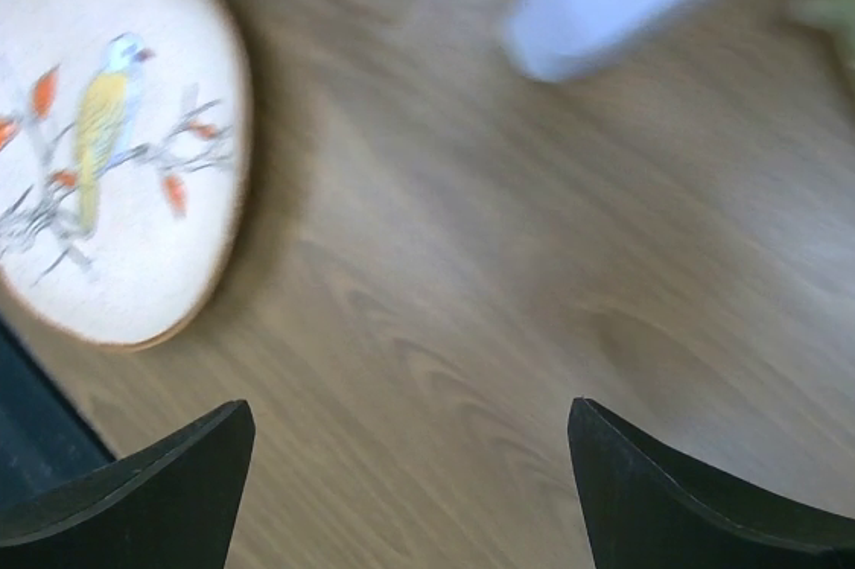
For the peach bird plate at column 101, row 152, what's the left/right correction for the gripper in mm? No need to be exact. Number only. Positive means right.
-159

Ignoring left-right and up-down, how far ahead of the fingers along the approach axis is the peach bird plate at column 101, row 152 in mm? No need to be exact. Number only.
183

